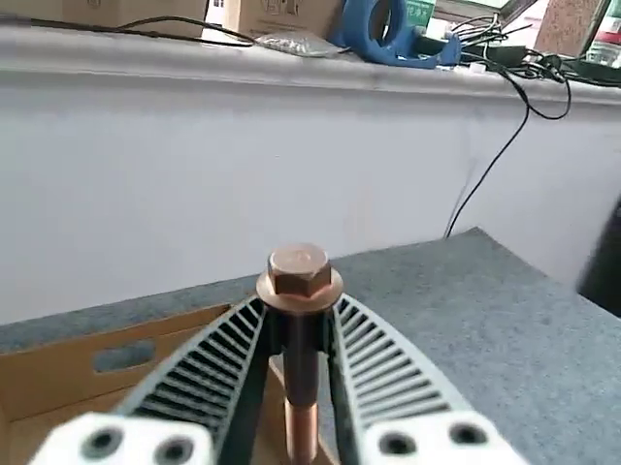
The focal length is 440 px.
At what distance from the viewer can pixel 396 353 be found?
3.76 inches

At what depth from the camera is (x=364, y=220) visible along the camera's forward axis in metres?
0.618

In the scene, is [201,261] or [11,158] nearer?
[11,158]

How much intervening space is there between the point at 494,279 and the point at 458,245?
0.339ft

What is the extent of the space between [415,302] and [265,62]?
33.7 centimetres

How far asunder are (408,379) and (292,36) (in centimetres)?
43.9

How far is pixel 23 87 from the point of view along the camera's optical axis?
0.339 m

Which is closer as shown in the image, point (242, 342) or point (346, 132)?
point (242, 342)

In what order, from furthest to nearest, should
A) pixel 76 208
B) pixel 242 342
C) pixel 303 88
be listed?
pixel 303 88, pixel 76 208, pixel 242 342

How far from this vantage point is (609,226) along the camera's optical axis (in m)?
1.102

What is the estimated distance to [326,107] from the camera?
498 mm

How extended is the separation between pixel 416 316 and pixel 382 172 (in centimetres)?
19.6

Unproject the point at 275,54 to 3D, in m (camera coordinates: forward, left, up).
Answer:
(0.415, 0.033, 0.169)

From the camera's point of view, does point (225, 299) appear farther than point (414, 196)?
No

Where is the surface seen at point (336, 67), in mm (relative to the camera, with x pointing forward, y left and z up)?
(460, -27, 174)

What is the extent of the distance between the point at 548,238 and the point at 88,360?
0.925m

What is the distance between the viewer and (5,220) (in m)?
0.376

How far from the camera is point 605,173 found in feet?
3.154

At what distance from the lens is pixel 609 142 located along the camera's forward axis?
0.907 metres

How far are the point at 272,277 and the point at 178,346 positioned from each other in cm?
29.8

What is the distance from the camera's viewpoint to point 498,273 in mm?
653

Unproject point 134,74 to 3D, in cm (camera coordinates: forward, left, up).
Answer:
(35.7, 14.3, 12.9)

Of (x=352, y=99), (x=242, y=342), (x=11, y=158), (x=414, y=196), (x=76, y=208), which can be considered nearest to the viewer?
(x=242, y=342)
